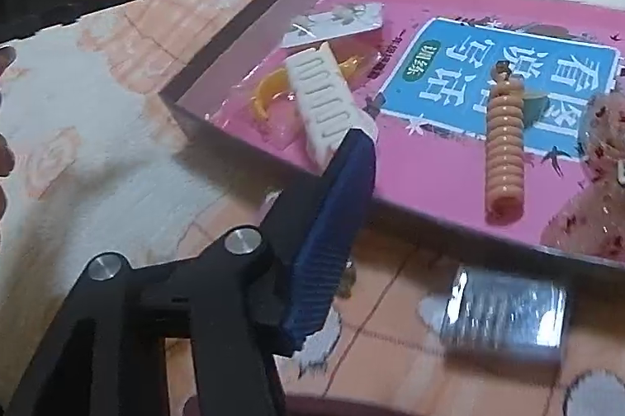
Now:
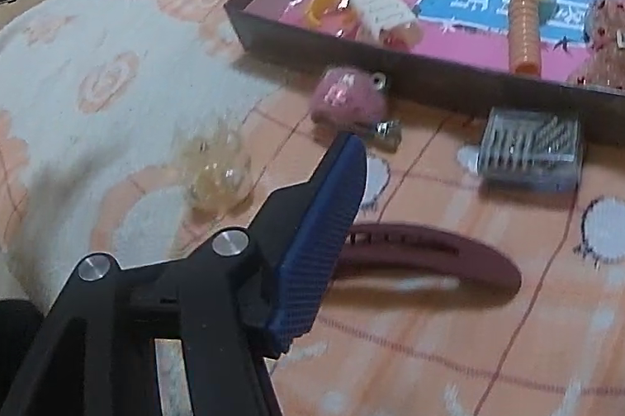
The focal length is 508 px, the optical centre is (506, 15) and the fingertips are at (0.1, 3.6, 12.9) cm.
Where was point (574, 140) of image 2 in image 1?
[557, 315]
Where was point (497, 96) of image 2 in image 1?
[465, 249]
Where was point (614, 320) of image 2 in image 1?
out of view
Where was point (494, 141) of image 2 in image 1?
[461, 312]
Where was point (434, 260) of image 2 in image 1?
out of view
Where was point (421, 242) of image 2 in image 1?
out of view
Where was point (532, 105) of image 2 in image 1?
[507, 266]
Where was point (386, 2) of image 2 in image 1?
[334, 109]
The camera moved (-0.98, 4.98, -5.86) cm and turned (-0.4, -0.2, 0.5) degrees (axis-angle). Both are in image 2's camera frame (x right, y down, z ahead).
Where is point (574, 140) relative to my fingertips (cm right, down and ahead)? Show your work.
Same point in image 1: (557, 315)
Lens distortion: too large to triangulate
Estimated depth ≈ 21.2 cm
Right of the camera ≈ 2.9 cm
Down from the camera ≈ 5.4 cm
From the fingertips = (right, down, depth) - fingertips = (2.9, 5.4, 21.2) - (0.1, 3.6, 12.9) = (2.8, 1.8, 8.3) cm
Would the fingertips close on that exact spot? no
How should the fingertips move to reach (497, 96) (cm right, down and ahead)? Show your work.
Same point in image 1: (465, 249)
Lens distortion: too large to triangulate
Estimated depth ≈ 23.8 cm
Right of the camera = (x - centre x) * depth / focal length = (497 - 506) * 23.8 / 508 = -0.4 cm
Down from the camera = (y - centre y) * depth / focal length = (96 - 15) * 23.8 / 508 = 3.8 cm
From the fingertips = (right, down, depth) - fingertips = (-0.4, 3.8, 23.8) - (0.1, 3.6, 12.9) = (-0.5, 0.2, 10.9) cm
Would the fingertips close on that exact spot? no
